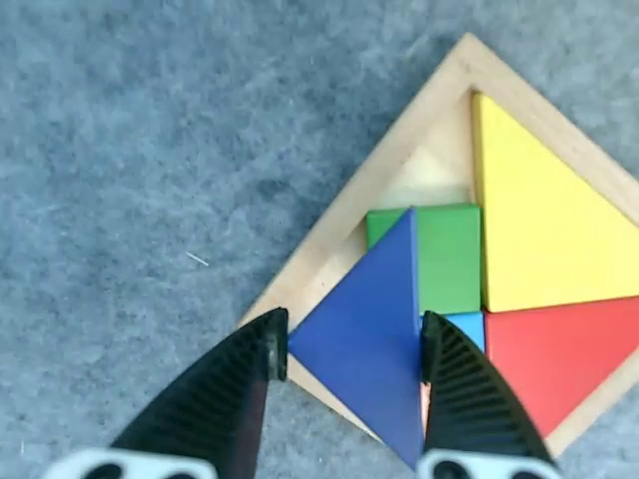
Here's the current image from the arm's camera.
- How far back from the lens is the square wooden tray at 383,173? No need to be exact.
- The depth is 14 cm.
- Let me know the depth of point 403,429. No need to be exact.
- Approximately 11 cm.
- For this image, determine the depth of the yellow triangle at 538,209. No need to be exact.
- 14 cm.
